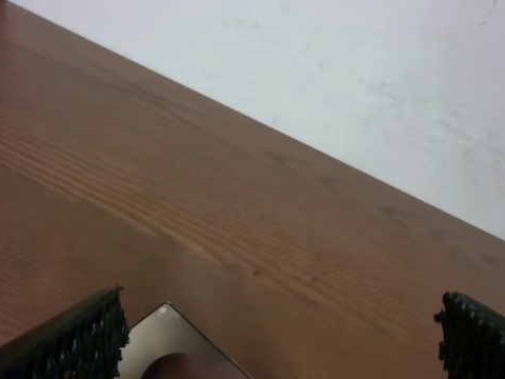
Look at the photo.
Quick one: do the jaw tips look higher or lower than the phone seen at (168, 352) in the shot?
In the shot, the jaw tips appear higher than the phone seen at (168, 352).
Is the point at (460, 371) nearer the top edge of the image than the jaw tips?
No.
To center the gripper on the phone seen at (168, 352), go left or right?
Left.
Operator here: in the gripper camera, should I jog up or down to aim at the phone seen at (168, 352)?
Looks like down.
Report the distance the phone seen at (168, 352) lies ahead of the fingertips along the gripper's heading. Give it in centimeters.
About 8.5 centimeters along the axis.
